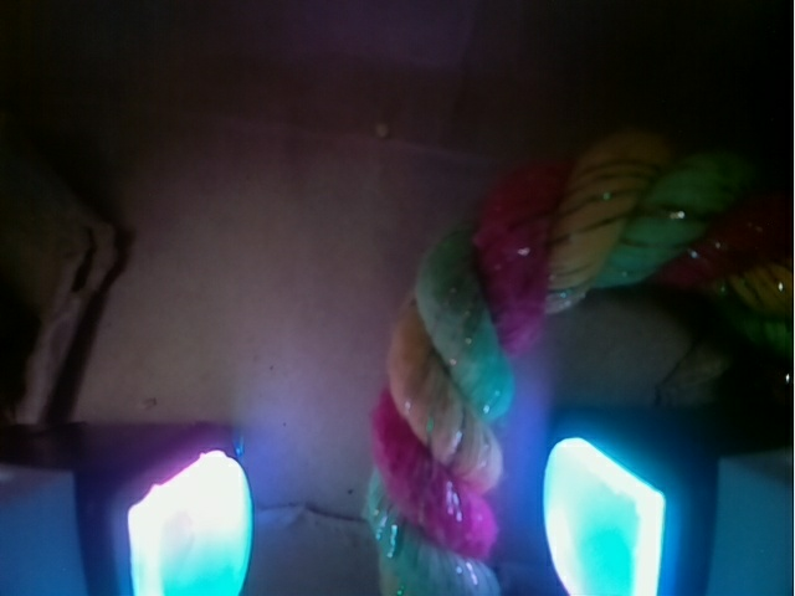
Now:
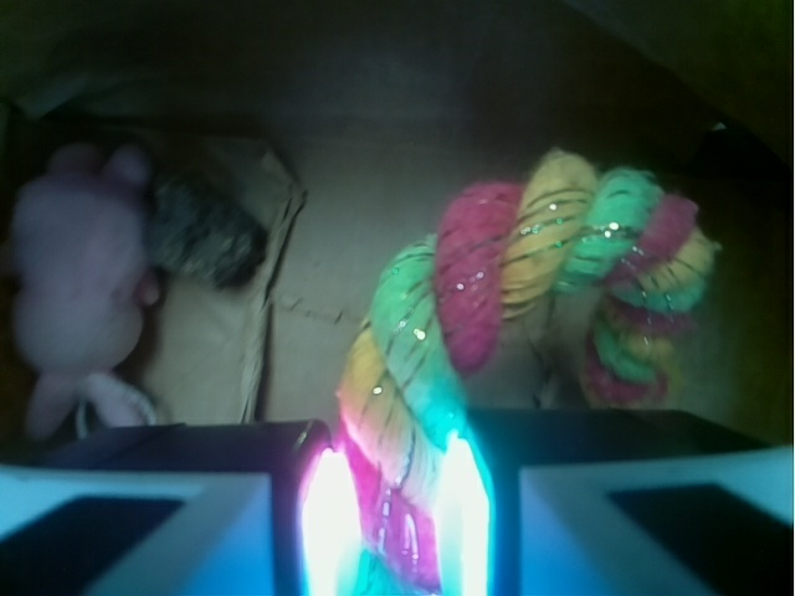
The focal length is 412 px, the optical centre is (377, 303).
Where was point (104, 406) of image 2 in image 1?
out of view
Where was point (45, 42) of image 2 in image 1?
out of view
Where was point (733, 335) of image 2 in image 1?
out of view
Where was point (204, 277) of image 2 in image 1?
out of view
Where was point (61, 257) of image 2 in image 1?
out of view
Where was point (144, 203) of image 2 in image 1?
out of view
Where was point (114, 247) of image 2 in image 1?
out of view
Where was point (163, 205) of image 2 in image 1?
out of view
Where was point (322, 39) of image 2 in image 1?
out of view
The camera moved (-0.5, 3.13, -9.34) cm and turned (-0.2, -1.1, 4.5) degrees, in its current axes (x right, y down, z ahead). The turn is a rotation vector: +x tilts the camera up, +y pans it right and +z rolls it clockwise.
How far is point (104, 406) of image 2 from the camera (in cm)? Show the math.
Match in image 1: out of view, so can't triangulate
Depth by eye ~ 13.1 cm
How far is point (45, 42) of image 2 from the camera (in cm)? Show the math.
Match in image 1: out of view, so can't triangulate
Depth by eye ~ 10.0 cm
